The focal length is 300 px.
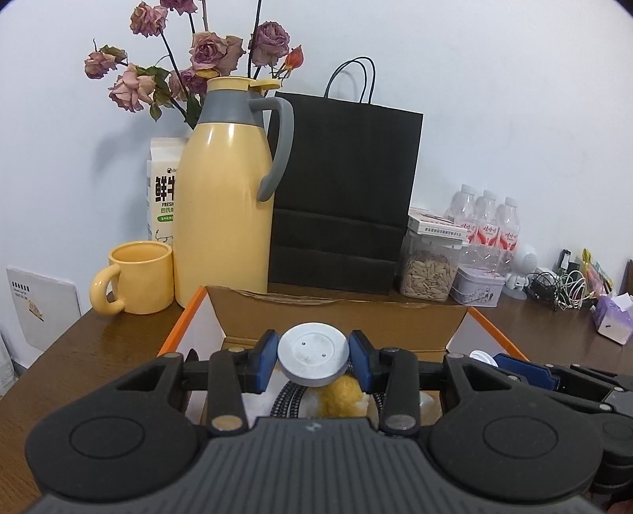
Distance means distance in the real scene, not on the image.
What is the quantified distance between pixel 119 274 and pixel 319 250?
31.8 centimetres

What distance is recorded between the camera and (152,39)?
1.461ft

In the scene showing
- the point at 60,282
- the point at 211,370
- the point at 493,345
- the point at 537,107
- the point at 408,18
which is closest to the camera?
the point at 211,370

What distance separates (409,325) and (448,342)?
0.073 meters

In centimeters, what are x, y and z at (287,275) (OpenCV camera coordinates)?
(-4.8, 2.0, 51.4)

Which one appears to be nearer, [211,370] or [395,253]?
[211,370]

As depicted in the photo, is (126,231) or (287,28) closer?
(287,28)

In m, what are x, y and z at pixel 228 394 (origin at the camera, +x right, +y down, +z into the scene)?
(-0.023, 0.035, 0.071)

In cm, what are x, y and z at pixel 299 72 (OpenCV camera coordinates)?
(-3.0, -37.9, 49.7)

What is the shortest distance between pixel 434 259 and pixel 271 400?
1.345ft

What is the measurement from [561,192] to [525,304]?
334 mm

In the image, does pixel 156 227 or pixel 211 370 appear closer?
pixel 211 370

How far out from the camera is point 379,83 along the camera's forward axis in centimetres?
50.6

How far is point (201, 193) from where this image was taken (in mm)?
325

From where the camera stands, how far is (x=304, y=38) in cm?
47.0

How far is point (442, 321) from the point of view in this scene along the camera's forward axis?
0.343m

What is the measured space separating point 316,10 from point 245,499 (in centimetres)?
69.9

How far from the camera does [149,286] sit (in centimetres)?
34.2

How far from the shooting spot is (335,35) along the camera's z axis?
468 mm

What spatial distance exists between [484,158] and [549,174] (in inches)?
8.90

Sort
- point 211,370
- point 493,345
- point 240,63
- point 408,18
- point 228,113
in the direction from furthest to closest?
point 408,18 → point 240,63 → point 228,113 → point 493,345 → point 211,370

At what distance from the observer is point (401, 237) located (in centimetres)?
49.0

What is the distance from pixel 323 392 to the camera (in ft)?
0.606
